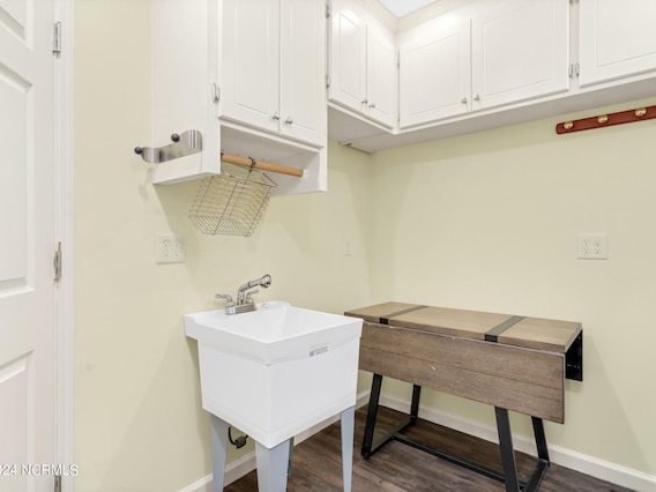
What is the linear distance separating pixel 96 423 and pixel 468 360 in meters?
1.54

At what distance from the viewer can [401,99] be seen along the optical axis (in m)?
2.23

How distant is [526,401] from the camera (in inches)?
58.3

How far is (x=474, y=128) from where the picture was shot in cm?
218

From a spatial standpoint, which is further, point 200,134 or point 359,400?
point 359,400

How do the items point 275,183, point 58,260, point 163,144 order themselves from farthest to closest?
point 275,183 → point 163,144 → point 58,260

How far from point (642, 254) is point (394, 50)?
5.90ft

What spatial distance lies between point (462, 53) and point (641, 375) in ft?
6.28

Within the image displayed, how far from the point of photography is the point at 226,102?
1.31 meters

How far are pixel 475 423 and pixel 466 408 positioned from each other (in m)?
0.10

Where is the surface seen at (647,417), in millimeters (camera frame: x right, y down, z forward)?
(1569, 842, 1686)

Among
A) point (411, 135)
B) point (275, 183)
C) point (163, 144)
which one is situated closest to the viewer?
point (163, 144)

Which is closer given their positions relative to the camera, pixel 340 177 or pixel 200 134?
pixel 200 134

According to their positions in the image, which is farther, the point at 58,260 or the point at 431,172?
the point at 431,172

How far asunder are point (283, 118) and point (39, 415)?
133cm

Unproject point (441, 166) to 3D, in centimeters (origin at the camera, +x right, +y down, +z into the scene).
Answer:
(78, -54, 241)

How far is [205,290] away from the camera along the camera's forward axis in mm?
1719

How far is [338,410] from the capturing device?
1474 mm

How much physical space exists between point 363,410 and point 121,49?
252 cm

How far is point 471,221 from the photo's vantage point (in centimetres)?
227

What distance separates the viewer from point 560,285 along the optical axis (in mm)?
1934

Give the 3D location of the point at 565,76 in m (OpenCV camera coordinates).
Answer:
(1.13, -0.81, 1.65)

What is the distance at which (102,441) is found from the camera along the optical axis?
138 centimetres
